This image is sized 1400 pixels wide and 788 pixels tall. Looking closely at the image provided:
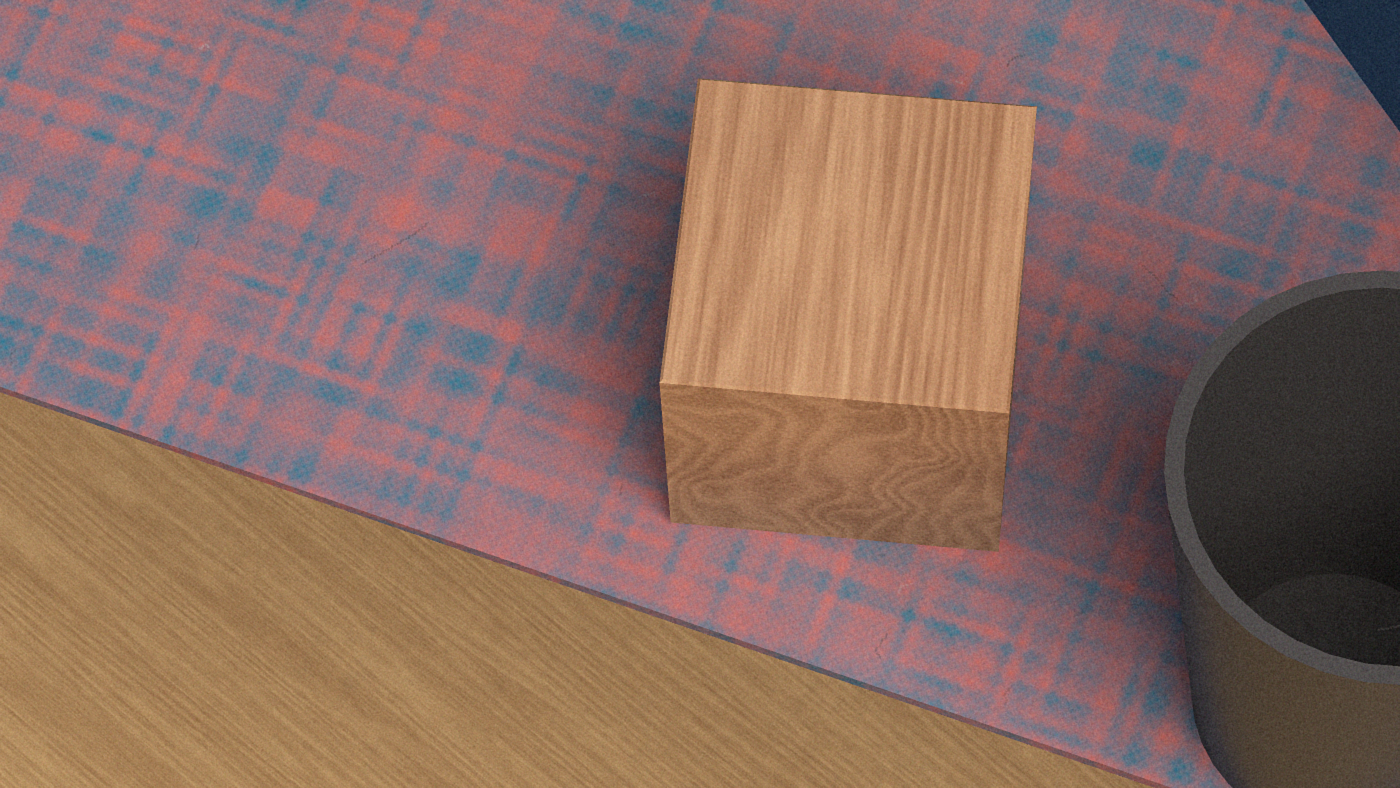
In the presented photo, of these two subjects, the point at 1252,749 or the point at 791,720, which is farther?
the point at 791,720

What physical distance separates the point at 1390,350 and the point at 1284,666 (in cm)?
6.3

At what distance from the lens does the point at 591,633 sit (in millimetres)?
1590

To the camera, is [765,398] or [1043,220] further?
[1043,220]

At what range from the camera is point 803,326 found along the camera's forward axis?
765mm

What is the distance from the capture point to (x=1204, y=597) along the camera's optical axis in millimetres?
711

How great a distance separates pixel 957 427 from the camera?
765 millimetres

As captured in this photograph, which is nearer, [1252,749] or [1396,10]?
[1252,749]

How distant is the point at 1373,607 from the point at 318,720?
82.1 centimetres

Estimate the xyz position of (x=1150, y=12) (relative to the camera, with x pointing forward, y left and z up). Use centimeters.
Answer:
(85.4, -8.2, 7.0)

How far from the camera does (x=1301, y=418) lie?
75.6cm

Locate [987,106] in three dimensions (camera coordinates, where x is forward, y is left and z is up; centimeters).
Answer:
(78.2, -4.8, 4.8)

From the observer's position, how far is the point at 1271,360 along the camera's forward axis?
736 mm

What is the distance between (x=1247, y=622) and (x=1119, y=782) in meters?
0.866

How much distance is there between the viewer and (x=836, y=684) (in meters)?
1.579

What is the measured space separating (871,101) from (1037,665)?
101 millimetres

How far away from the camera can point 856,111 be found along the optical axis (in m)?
0.782
